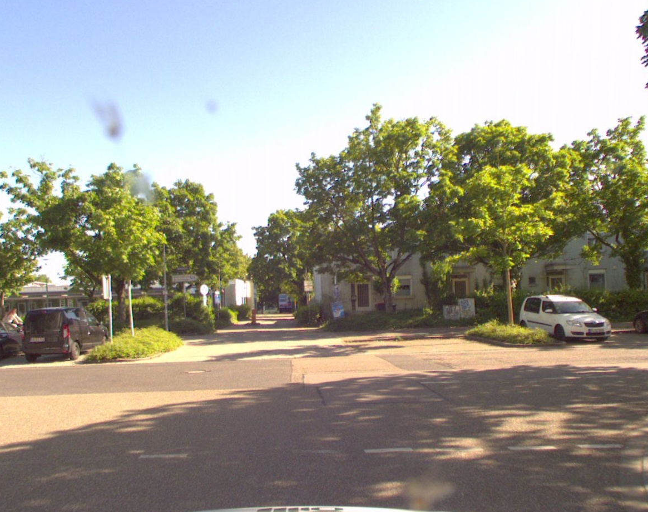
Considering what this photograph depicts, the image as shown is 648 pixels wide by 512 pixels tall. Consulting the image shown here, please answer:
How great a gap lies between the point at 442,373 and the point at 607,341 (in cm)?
996

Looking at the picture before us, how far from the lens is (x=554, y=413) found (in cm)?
706

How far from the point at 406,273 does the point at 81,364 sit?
83.8 feet

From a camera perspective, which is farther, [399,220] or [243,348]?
[399,220]

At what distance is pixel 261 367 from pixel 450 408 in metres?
6.76

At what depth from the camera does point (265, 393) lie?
899 centimetres

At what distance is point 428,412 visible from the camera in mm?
7230

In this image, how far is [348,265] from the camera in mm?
33820

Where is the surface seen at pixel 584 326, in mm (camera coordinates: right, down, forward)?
(8571, 2354, 18360)

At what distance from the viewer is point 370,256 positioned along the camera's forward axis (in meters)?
33.5

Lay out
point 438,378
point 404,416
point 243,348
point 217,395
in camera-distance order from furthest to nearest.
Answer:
point 243,348 > point 438,378 > point 217,395 > point 404,416

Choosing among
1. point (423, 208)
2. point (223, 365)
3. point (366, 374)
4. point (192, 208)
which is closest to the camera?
point (366, 374)

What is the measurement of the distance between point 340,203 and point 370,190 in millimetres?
1622

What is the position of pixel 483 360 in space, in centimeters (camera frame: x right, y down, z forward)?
(385, 255, 1326)

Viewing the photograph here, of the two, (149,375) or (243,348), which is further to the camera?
(243,348)

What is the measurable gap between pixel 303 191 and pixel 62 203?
11556 mm

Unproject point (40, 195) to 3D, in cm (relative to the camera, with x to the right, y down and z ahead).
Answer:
(-1439, -302, 2679)

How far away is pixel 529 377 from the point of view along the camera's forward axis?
1017 cm

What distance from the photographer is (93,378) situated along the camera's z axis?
1186 centimetres

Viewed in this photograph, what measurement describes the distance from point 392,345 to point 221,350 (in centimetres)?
604

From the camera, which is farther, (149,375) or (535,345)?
(535,345)

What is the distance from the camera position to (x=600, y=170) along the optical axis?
30109 millimetres

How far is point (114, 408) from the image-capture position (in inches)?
314
